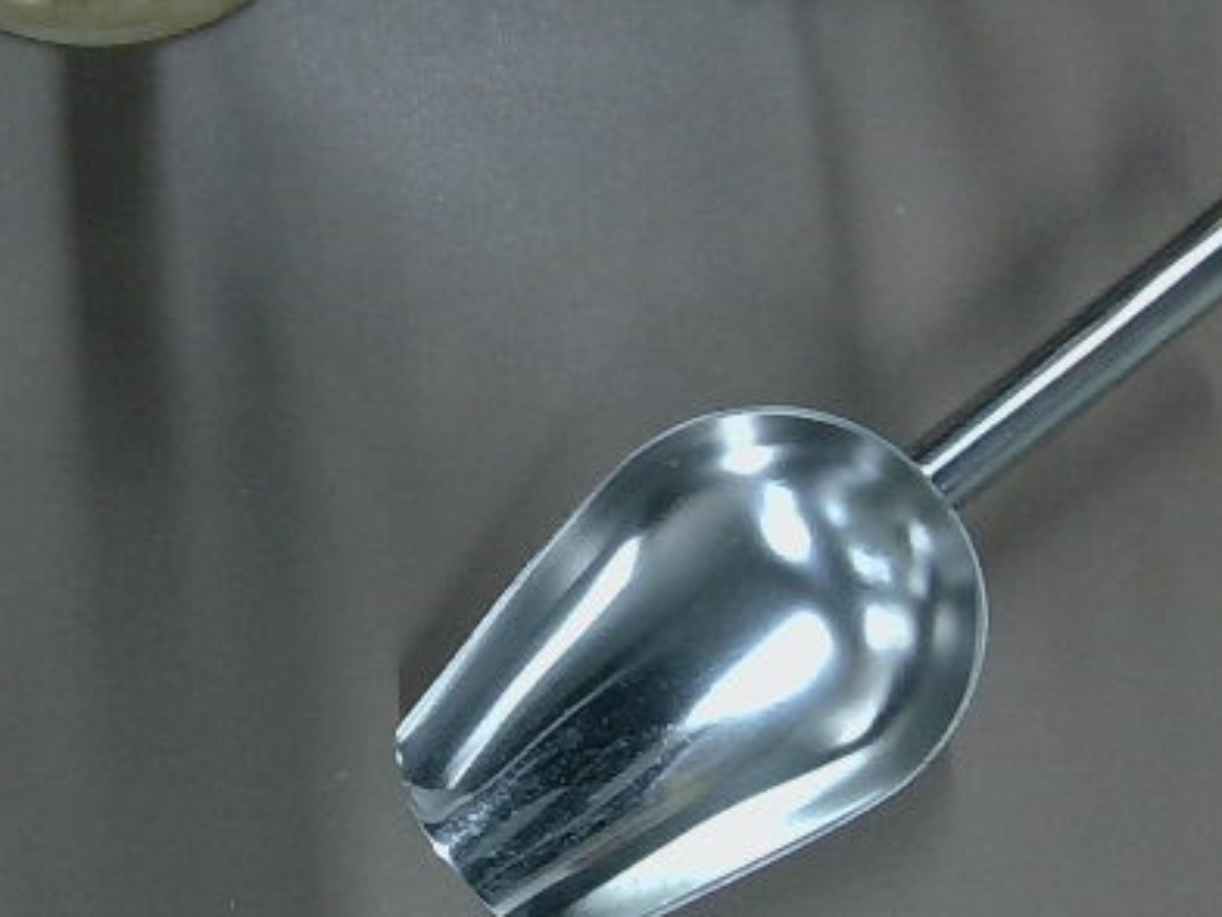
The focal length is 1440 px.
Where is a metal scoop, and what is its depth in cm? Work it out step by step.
Location: (734, 656)
Opposite edges: (798, 410), (957, 717)
Apparent size = sqrt((957 - 798)^2 + (717 - 410)^2) = 346 px
True size: about 7.7 cm
Distance = focal length * true size / apparent size = 1440 * 7.7 / 346 = 32.0 cm
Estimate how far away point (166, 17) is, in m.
0.373
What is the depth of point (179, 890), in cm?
36.9
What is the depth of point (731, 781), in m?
0.338
